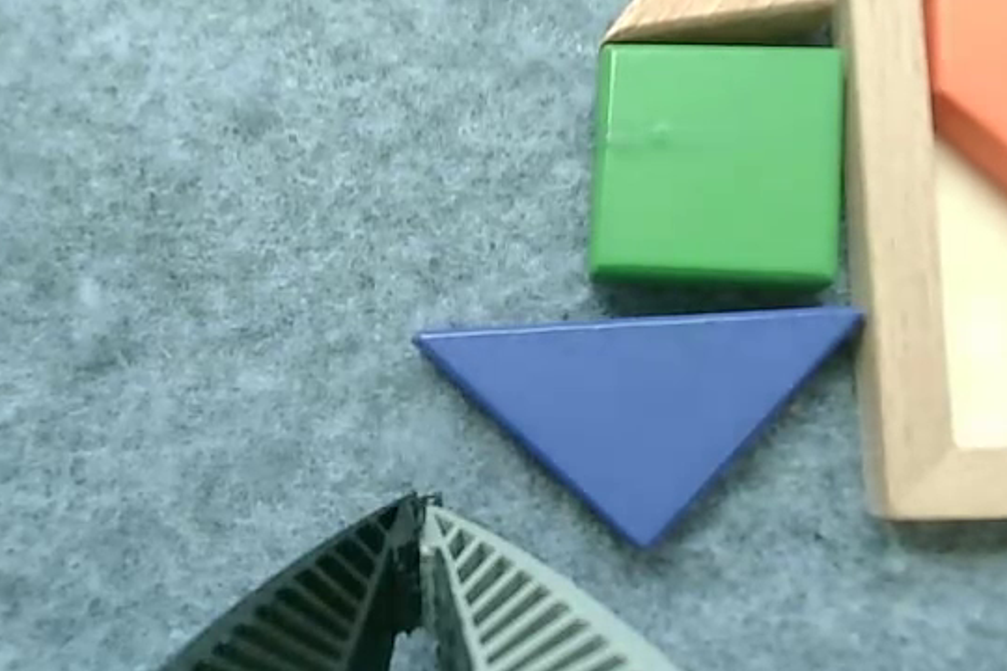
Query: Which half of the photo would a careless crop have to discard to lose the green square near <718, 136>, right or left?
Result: right
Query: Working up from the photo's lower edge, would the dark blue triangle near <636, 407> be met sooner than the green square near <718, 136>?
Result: yes
